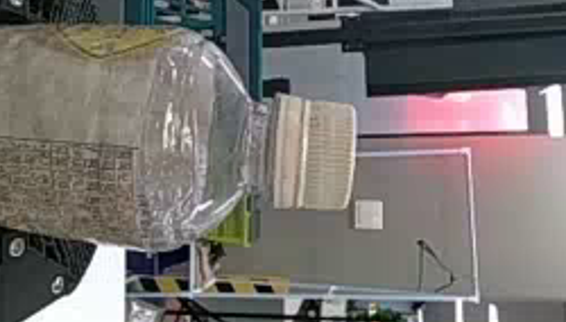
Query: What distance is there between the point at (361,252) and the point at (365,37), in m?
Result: 1.09 m
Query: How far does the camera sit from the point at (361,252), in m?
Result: 2.24 m
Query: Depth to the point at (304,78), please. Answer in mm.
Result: 2343 mm
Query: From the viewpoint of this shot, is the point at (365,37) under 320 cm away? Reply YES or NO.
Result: YES
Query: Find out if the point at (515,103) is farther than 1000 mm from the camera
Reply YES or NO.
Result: YES
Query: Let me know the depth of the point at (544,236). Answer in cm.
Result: 211 cm
